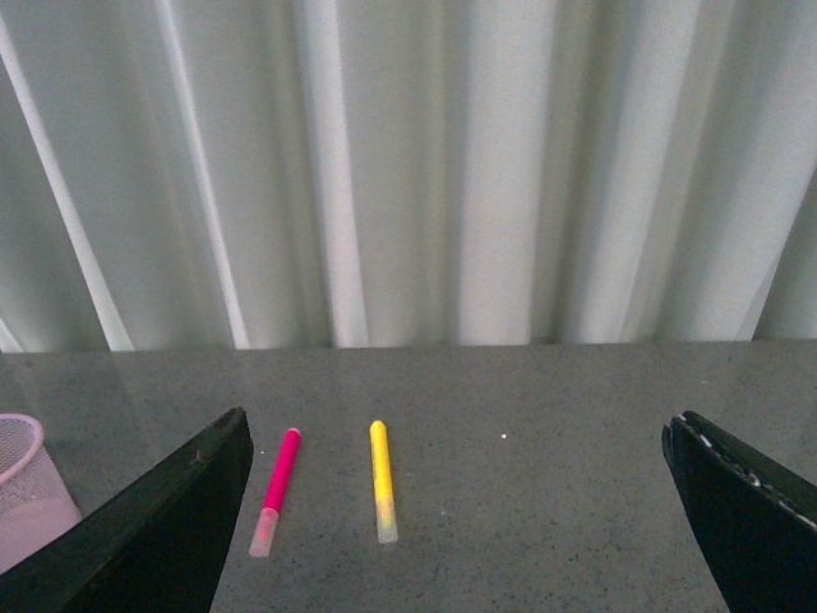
What up/down adjustment of the end effector, in its own frame, centers it on the pink pen at (268, 520)? Give it in mm. Count up as positive.
-287
Does the pink pen at (268, 520) lie left or right of the jaws?
left
What's the approach-axis offset to the pink pen at (268, 520) from the fingertips? Give it in mm.
199
